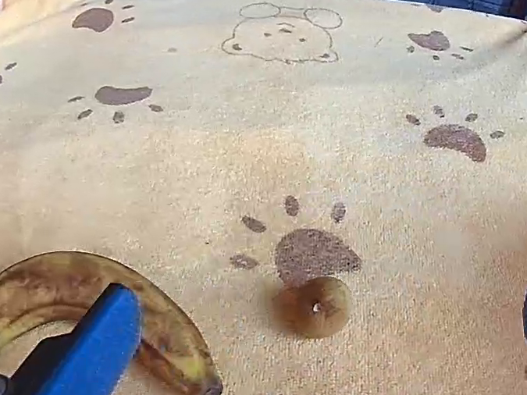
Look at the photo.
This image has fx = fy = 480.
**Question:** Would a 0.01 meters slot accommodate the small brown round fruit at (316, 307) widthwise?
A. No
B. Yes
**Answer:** A

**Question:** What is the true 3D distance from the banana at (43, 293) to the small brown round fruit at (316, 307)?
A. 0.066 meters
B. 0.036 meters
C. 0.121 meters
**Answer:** C

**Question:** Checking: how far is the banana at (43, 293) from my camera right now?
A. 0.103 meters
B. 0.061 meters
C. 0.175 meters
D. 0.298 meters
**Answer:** C

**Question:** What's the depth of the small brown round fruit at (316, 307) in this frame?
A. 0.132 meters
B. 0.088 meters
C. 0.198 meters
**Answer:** C

